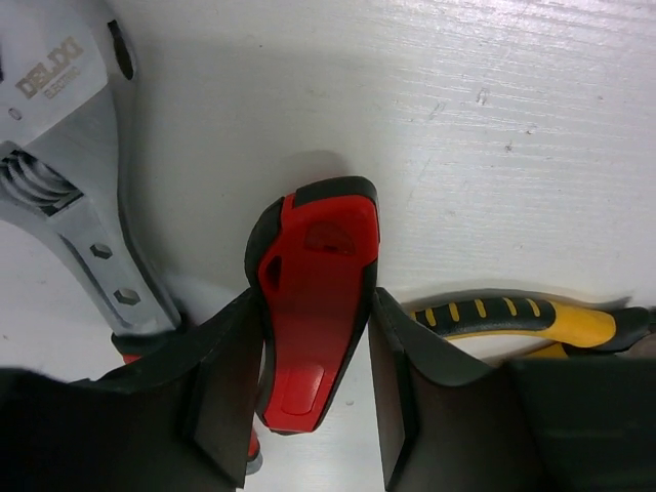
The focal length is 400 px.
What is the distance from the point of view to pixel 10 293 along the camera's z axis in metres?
0.15

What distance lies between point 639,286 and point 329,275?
0.12m

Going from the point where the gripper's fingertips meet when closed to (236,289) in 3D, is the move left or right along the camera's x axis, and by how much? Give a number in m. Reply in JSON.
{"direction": "left", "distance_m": 0.029}

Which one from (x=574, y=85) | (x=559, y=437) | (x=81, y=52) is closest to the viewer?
(x=559, y=437)

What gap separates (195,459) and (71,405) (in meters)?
0.04

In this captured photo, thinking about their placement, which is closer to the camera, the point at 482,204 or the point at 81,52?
the point at 81,52

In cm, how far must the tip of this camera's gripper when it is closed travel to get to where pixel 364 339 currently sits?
3.4

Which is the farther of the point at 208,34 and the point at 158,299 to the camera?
the point at 158,299

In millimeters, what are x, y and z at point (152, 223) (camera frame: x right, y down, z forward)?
(-57, -9, 128)

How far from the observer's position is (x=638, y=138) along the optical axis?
113 mm

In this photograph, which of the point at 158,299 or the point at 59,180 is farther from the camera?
the point at 158,299

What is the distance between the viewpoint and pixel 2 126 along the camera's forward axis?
9.2 centimetres

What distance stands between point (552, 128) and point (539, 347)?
10.3cm

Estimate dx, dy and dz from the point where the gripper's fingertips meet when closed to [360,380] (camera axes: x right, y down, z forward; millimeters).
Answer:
(20, 44, 37)

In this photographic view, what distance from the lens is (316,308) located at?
0.13m

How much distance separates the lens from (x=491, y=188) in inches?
4.82

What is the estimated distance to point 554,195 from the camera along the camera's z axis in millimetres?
125

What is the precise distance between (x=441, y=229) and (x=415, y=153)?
3.0 centimetres

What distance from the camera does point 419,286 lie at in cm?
14.9

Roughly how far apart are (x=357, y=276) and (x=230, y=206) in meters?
0.04

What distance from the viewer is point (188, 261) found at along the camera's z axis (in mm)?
138

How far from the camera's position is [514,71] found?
0.330ft

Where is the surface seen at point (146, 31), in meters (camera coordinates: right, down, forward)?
(-0.043, -0.052, 0.093)

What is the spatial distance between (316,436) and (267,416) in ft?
0.20

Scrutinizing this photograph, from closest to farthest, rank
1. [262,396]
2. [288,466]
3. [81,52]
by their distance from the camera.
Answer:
1. [81,52]
2. [262,396]
3. [288,466]

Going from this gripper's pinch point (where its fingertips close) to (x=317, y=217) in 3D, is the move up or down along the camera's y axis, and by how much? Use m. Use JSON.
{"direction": "up", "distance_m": 0.025}

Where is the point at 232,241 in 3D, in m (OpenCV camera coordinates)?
(-0.033, -0.003, 0.133)
